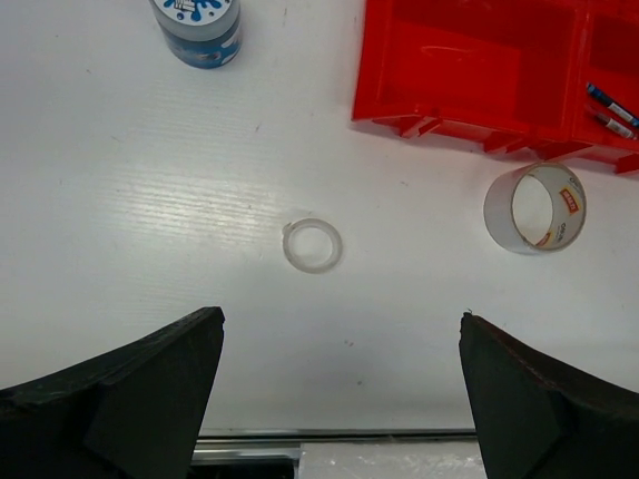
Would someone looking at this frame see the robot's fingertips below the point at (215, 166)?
Yes.
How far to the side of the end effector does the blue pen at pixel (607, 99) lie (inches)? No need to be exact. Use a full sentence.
The arm's lateral step to align the jaws with the blue pen at pixel (607, 99) is 10 inches to the right.
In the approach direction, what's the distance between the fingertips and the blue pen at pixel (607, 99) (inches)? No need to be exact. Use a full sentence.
Along the tool axis, the blue pen at pixel (607, 99) sits beyond the tool tip by 14 inches.
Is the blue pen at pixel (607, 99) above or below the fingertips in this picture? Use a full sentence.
In the picture, the blue pen at pixel (607, 99) is above the fingertips.
